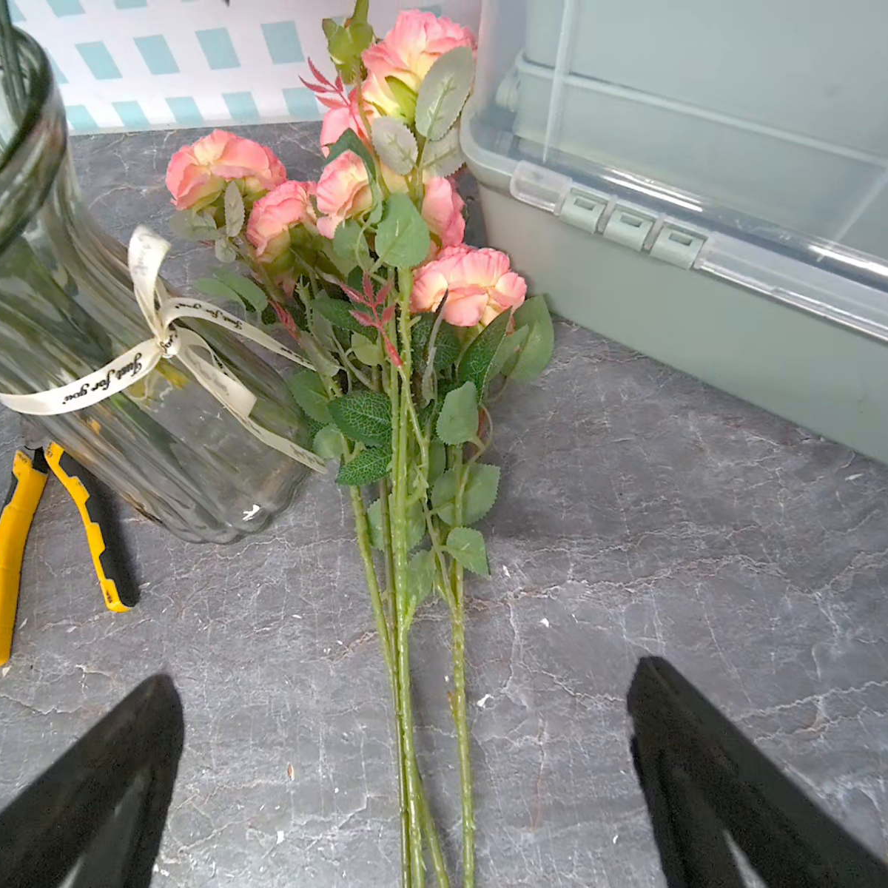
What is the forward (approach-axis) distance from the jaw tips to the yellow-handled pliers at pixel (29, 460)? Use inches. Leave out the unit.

8.6

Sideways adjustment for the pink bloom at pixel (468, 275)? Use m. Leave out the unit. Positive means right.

+0.037

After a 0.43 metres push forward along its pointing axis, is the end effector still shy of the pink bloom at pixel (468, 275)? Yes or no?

no

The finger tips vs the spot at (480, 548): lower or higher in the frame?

lower

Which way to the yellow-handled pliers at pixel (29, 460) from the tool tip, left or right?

left

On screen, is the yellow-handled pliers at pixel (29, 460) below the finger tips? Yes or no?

no

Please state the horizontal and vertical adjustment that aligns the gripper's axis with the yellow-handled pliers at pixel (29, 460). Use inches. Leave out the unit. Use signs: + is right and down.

-9.6, +2.9

